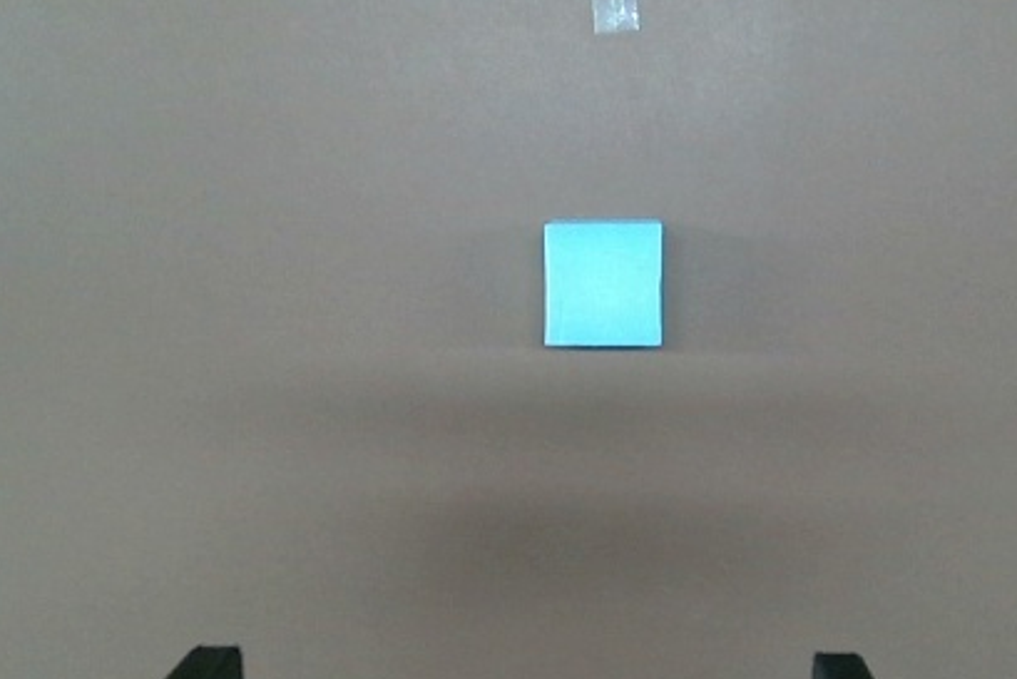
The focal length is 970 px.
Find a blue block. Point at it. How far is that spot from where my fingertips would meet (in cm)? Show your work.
Where the fingertips would meet: pixel (531, 671), depth ≈ 16.4 cm
Blue block: pixel (602, 264), depth ≈ 49.8 cm
Ahead = object depth − fingertip depth = 49.8 − 16.4 = 33.4 cm
Right of the fingertips ≈ 1.6 cm
Down from the fingertips ≈ -8.4 cm
Distance = √(ahead² + right² + down²) = √(33.4² + 1.6² + (-8.4)²) = 34.5 cm
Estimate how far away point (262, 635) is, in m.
0.576
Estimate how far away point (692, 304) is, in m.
0.546
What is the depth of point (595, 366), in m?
0.552
